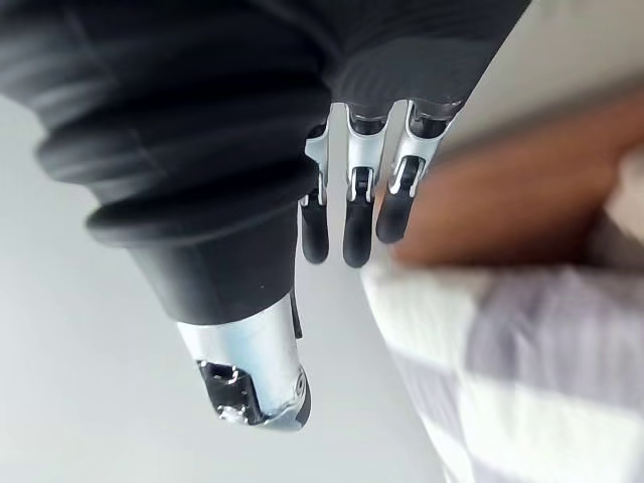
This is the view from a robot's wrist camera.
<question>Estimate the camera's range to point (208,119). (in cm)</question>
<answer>4.7</answer>
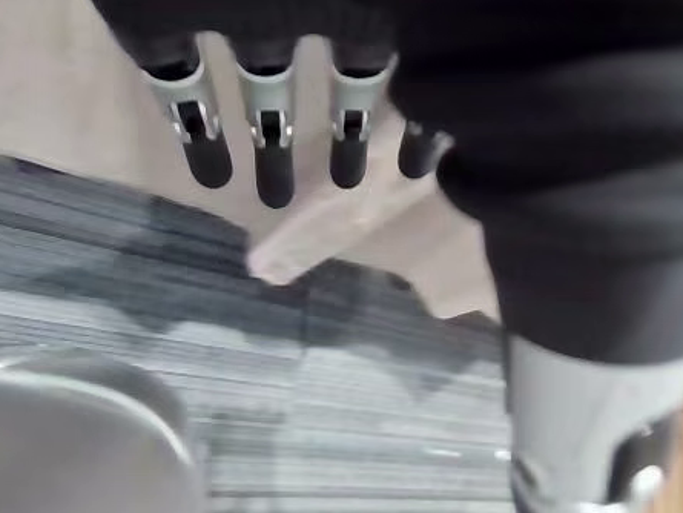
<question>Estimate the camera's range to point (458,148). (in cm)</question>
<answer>6.6</answer>
